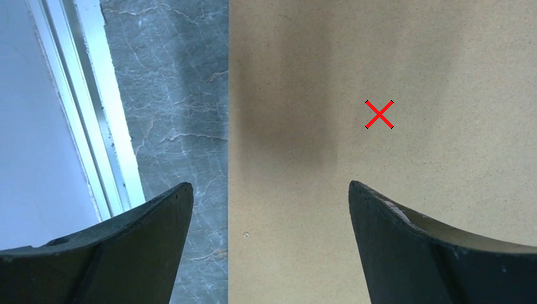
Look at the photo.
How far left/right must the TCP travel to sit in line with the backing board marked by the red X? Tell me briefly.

Maybe 6.3 cm right.

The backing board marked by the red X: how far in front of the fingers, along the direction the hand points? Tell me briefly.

Roughly 3.4 cm ahead of the tips.

